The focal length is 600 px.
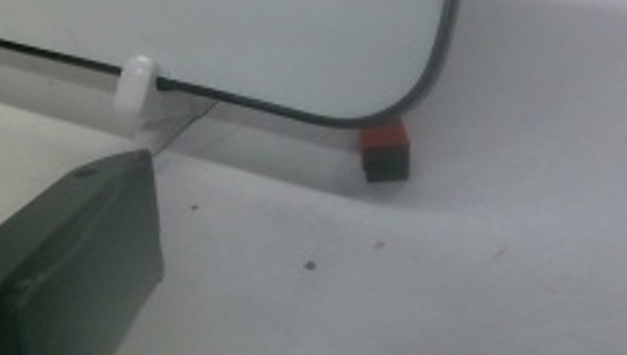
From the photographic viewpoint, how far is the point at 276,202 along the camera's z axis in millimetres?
198

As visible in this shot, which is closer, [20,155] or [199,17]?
[199,17]

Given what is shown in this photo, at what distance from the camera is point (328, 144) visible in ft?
0.712

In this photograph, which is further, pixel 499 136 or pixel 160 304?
pixel 499 136

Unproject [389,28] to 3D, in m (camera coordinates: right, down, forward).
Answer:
(0.023, -0.045, 0.177)

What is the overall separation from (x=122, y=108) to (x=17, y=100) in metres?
0.072

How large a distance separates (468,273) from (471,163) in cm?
4.7

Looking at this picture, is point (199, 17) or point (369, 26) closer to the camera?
point (369, 26)

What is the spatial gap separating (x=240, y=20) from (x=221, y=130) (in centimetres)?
4.7

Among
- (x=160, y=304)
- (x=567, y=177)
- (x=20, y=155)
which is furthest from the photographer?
(x=20, y=155)

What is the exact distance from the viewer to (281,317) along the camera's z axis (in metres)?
0.168

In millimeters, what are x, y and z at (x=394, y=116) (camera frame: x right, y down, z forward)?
(25, -19, 180)

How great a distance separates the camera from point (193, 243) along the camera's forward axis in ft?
0.618

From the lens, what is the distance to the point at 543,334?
157 mm

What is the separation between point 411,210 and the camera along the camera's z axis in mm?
191

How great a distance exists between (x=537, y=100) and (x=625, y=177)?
0.158 ft

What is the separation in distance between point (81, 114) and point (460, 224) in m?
0.151

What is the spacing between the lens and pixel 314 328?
0.539ft

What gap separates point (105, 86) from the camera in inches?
9.86

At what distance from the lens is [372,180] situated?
7.86 inches

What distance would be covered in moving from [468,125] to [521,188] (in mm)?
36

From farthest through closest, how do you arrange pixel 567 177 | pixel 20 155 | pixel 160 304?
pixel 20 155
pixel 567 177
pixel 160 304

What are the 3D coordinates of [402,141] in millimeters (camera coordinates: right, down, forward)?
(29, -12, 193)
